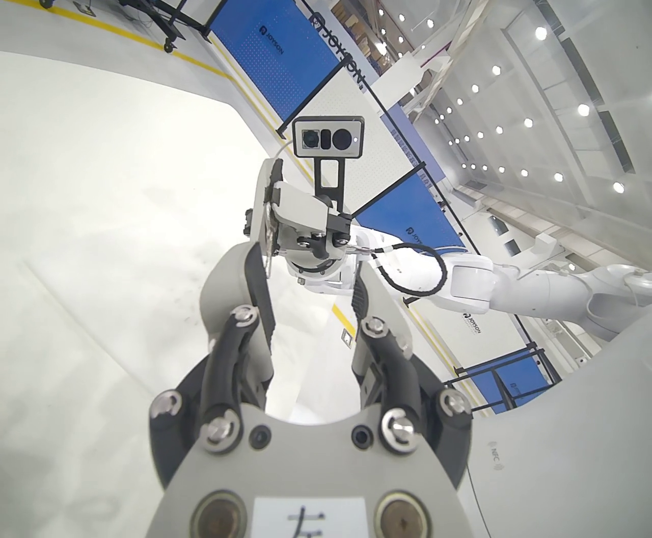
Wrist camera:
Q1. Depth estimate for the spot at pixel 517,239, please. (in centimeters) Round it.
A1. ~558 cm.

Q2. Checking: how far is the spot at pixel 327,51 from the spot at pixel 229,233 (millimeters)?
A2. ~3237 mm.

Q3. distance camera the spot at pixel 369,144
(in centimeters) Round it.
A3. ~292 cm.

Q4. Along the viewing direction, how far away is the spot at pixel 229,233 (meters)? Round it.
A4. ~0.42 m.

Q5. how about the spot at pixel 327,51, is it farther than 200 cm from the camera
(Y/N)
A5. Y.

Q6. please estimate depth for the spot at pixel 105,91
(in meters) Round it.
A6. ~0.33 m.

